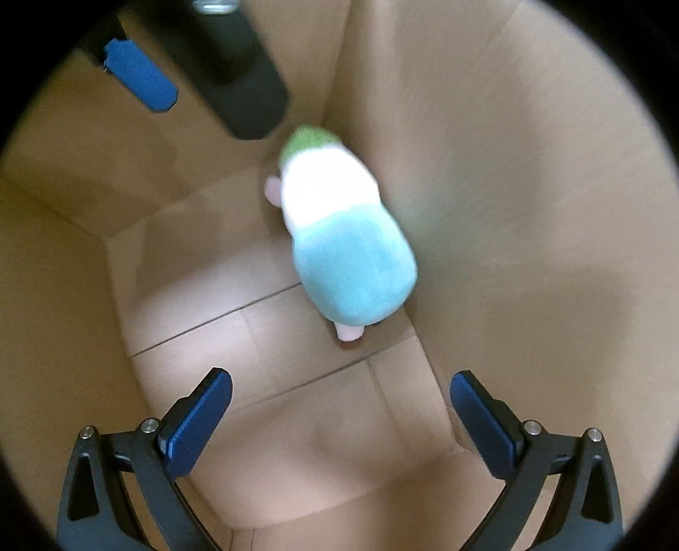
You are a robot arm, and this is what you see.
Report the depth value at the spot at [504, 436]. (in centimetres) 6.2 cm.
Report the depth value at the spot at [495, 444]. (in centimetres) 6.5 cm.
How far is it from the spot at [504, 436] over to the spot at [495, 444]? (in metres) 0.006 m.
